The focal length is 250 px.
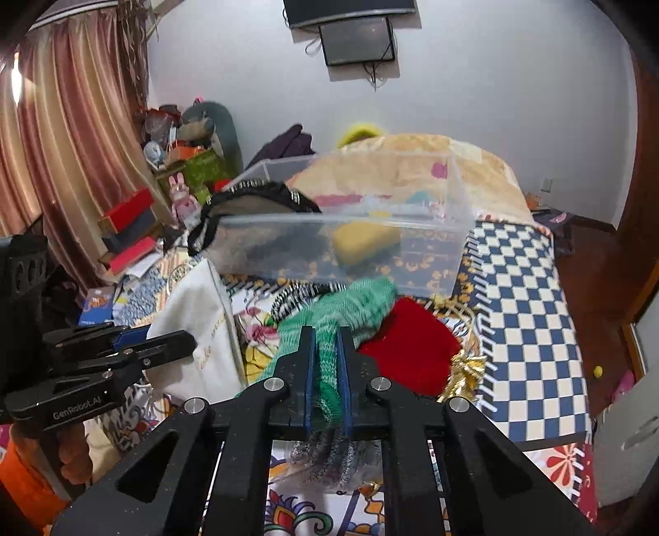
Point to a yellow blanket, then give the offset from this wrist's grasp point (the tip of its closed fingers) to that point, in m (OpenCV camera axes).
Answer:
[474, 165], offset (0.464, -0.366, 0.498)

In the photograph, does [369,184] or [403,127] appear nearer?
[369,184]

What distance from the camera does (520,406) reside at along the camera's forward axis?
0.369 feet

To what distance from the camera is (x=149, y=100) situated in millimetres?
1412

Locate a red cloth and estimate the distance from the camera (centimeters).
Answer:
[408,346], 14.2 centimeters

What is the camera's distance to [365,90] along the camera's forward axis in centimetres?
120.4

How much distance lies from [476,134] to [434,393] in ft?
5.308

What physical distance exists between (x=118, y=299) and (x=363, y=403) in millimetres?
988

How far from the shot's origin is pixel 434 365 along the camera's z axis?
0.133 metres

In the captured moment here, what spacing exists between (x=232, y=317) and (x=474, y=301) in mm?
190

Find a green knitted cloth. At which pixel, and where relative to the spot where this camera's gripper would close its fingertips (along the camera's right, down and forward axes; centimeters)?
[350, 305], offset (1.5, -1.8, 1.6)

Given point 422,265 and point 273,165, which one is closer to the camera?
point 422,265

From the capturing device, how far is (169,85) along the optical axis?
4.497 ft

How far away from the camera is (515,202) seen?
53.5cm

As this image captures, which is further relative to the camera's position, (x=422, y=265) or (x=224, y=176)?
(x=224, y=176)

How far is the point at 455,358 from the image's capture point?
5.28 inches

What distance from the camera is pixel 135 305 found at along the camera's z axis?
0.904 feet

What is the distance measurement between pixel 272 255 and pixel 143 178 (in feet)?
5.957

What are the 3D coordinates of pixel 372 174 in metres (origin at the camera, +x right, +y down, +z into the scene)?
(0.062, -0.122, 0.293)

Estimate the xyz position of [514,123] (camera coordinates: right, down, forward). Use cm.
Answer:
(115.4, -89.7, 99.7)
